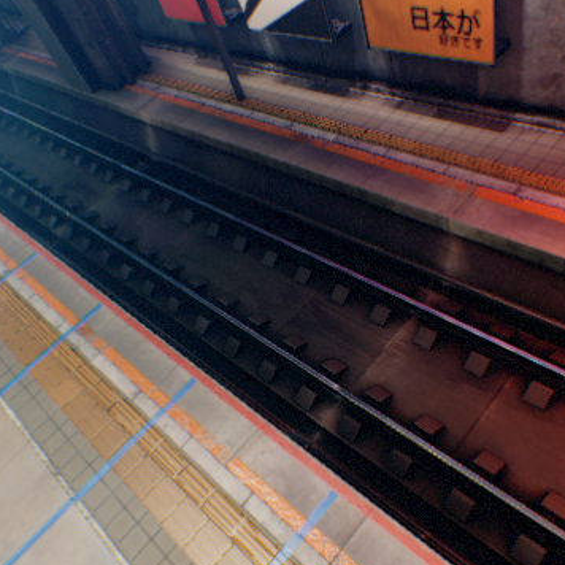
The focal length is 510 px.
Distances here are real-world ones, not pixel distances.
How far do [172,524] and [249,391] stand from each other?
10.3 feet

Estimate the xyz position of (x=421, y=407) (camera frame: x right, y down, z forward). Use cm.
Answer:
(220, 198, 764)

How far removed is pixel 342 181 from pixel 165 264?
178 inches

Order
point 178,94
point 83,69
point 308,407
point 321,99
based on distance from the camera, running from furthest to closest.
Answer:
point 83,69 > point 178,94 > point 321,99 > point 308,407

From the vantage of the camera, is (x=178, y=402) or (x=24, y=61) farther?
(x=24, y=61)

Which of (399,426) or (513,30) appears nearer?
(399,426)

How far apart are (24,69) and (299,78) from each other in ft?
40.9

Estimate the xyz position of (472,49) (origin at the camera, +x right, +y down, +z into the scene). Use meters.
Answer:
(3.15, -3.75, 8.62)

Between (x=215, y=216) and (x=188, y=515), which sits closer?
(x=188, y=515)

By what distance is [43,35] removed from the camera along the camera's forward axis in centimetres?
1633

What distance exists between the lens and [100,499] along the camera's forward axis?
7050 millimetres

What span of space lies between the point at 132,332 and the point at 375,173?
5351 mm

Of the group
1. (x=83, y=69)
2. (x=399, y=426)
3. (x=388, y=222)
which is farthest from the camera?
(x=83, y=69)

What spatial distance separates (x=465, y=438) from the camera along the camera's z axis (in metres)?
7.07

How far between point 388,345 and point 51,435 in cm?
567

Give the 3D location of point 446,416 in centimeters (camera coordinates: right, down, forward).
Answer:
(253, 208, 740)

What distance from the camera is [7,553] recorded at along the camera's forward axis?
6.94m

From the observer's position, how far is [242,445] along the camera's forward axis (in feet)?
22.6

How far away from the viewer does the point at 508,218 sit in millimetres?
8020

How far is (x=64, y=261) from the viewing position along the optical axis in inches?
494

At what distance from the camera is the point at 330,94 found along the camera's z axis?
40.5 ft

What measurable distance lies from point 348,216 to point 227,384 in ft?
14.1

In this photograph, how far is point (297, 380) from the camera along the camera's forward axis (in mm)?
8789
